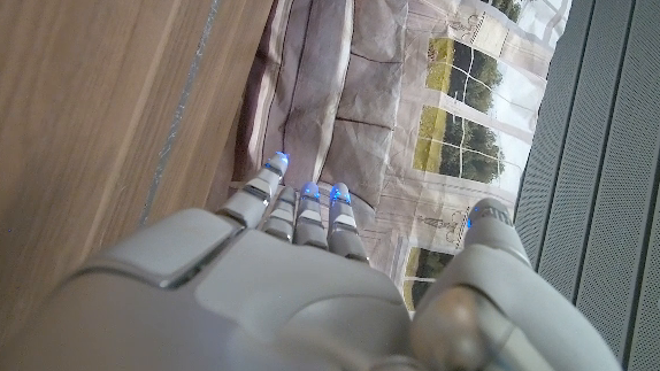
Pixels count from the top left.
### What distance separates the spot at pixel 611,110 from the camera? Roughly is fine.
Approx. 1177 mm.

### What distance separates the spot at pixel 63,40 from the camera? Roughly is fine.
Approx. 160 mm.

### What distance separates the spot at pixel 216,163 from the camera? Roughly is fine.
Approx. 548 mm.

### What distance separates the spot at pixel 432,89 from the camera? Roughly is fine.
Approx. 623 mm.

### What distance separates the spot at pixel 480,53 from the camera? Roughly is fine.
Approx. 676 mm.

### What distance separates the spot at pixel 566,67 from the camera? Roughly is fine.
Approx. 1384 mm.

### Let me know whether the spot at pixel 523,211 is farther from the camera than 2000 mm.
No.

